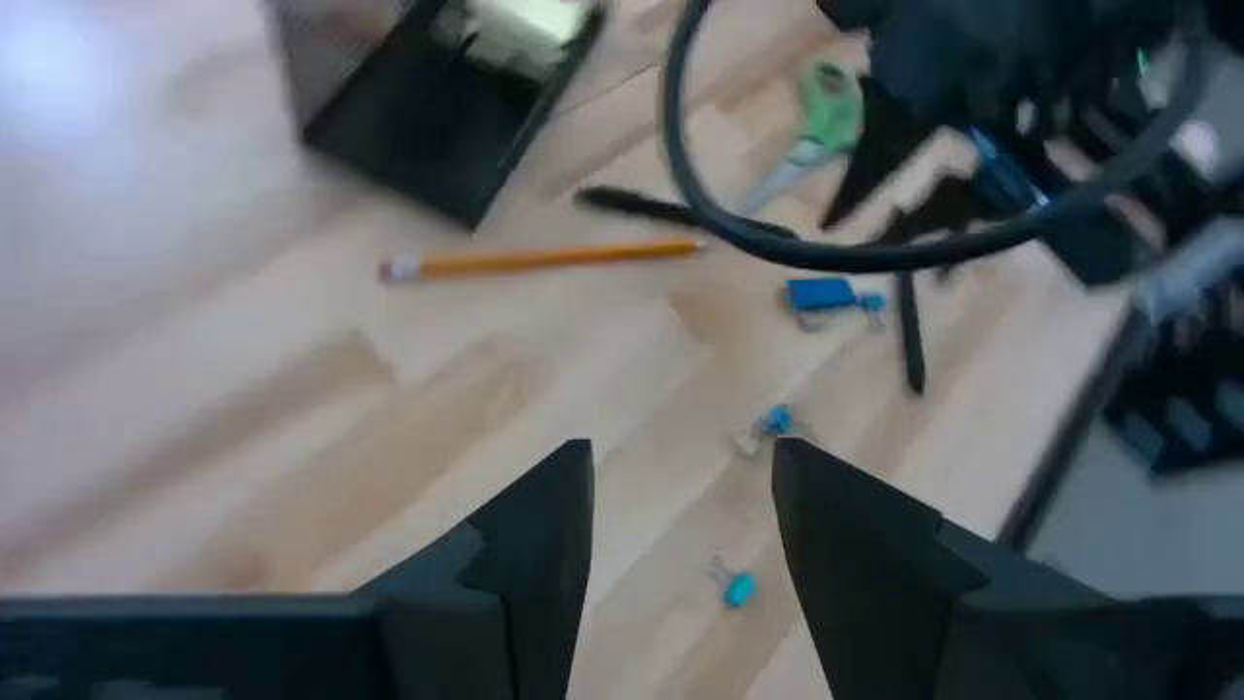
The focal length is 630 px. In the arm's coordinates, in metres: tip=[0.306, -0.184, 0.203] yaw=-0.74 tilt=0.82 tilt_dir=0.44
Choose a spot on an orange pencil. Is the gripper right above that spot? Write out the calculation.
Orange pencil: pixel (442, 263)
Spot straight below the gripper: (481, 556)
Offset right in the image ≈ -0.033 m
Offset up in the image ≈ 0.146 m
Image right, in the arm's axes = (cos(yaw), sin(yaw)) = (cos(-0.74), sin(-0.74)) = (0.738, -0.674)
Image up, in the arm's axes = (-sin(yaw), cos(yaw)) = (0.674, 0.738)
Move = offset right × image right + offset up × image up = -0.033 × (0.738, -0.674) + 0.146 × (0.674, 0.738) = (0.074, 0.130) m
New position = tip + move = (0.306, -0.184) + (0.074, 0.130) = (0.380, -0.054) m
Distance to move = √(0.074² + 0.130²) = 0.150 m
Lined up (within 0.02 m)? 0.150 ≥ 0.02, so no
